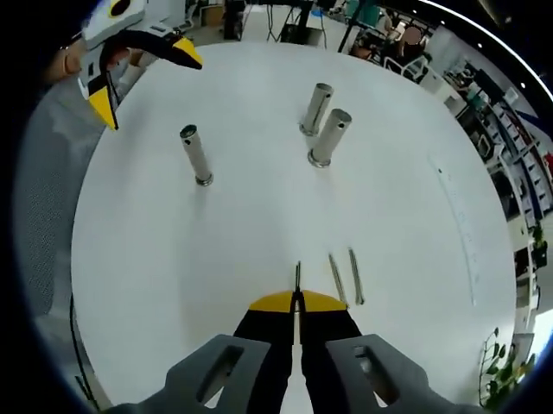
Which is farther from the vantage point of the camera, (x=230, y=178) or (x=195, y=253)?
(x=230, y=178)

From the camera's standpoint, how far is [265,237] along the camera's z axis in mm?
152

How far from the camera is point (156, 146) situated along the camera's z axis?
16.6 cm

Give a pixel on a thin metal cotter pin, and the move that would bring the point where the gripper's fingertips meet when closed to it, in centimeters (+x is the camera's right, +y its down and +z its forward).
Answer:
[298, 274], offset (0.5, -0.9, 1.8)

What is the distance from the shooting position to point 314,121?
0.191 meters

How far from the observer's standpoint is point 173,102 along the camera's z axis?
19.9 cm

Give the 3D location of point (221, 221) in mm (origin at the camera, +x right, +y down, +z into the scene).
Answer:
(-57, 9, 150)

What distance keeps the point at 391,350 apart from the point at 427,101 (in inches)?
30.30

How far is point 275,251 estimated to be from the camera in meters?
0.149

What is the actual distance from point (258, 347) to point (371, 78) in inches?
21.63

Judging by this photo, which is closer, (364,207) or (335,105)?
(364,207)

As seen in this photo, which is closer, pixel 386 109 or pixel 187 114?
pixel 187 114

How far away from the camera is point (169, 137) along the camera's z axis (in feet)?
0.571

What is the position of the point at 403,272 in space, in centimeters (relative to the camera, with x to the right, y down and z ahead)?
(12.5, 6.7, 16.3)

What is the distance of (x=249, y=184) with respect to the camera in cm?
16.9

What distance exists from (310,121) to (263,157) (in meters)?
0.071

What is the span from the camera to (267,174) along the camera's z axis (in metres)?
0.176

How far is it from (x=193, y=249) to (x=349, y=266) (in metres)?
0.138
